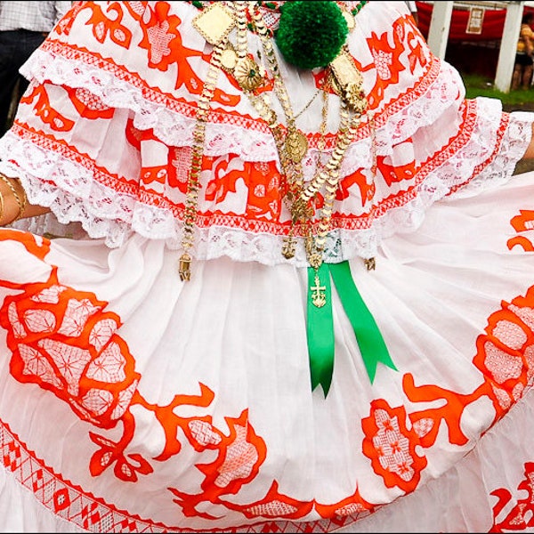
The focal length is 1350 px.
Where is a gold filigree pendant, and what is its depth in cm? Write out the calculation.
Location: (248, 74)
Edges: (239, 60), (256, 88)
Span in the image = sqrt((256 - 239)**2 + (88 - 60)**2) = 33 px
True span ~ 5.1 cm
Distance from the camera = focal length * true span / span in the image = 1350 * 5.1 / 33 = 208.6 cm
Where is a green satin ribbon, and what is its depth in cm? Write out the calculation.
Location: (327, 325)
Edges: (330, 264), (371, 382)
Span in the image = sqrt((371 - 330)**2 + (382 - 264)**2) = 125 px
True span ~ 19.9 cm
Distance from the camera = focal length * true span / span in the image = 1350 * 19.9 / 125 = 214.9 cm
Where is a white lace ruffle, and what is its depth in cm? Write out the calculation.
Location: (228, 131)
Edges: (21, 70), (431, 124)
Span in the image = sqrt((431 - 21)**2 + (124 - 70)**2) = 414 px
True span ~ 63.2 cm
Distance from the camera = focal length * true span / span in the image = 1350 * 63.2 / 414 = 206.1 cm
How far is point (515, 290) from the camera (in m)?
2.219
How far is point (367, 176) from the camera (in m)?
2.161
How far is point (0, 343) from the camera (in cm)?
206.4
